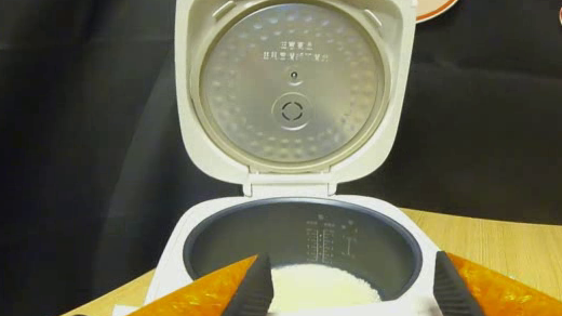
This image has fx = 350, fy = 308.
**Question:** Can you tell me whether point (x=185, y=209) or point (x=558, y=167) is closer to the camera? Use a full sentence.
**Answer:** Between point (x=558, y=167) and point (x=185, y=209), the nearer to the camera turns out to be point (x=558, y=167).

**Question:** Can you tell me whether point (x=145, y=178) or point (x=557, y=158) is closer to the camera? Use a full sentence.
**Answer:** Between point (x=557, y=158) and point (x=145, y=178), the nearer to the camera turns out to be point (x=557, y=158).

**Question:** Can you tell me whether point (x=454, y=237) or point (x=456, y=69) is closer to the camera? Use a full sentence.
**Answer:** Between point (x=456, y=69) and point (x=454, y=237), the nearer to the camera turns out to be point (x=456, y=69).

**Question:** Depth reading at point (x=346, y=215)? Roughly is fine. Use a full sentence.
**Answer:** The distance between the lens and point (x=346, y=215) is 357 millimetres.

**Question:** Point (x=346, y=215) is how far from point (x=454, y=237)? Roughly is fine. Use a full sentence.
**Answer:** As the crow flies, point (x=454, y=237) to point (x=346, y=215) is 290 millimetres.

